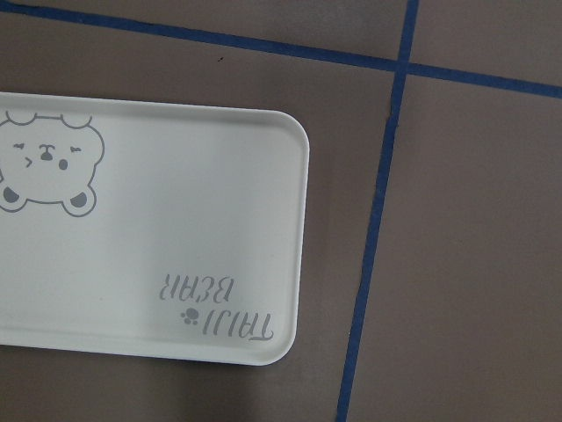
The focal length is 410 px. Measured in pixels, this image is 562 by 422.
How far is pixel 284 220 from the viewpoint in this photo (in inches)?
14.32

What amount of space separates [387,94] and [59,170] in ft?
0.988

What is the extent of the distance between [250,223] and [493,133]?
0.758ft

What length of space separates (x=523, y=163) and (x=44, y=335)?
1.504 ft

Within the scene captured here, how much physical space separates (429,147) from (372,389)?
22.5 cm

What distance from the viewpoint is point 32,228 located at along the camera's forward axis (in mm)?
367

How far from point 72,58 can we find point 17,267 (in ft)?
0.640

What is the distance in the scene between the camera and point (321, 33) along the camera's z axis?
35.8 centimetres

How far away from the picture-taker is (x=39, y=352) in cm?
37.1

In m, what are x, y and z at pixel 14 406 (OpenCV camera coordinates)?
(-0.248, 0.183, 0.374)

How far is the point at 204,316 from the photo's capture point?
0.368 meters

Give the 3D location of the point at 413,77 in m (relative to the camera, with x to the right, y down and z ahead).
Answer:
(0.116, -0.117, 0.359)

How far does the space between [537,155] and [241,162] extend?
26.4 cm

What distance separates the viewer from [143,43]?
1.181 feet

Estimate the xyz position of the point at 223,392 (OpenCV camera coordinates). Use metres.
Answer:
(-0.054, 0.167, 0.372)

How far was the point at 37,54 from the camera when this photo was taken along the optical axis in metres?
0.361

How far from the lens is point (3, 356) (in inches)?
14.66

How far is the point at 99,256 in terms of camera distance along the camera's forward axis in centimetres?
36.7
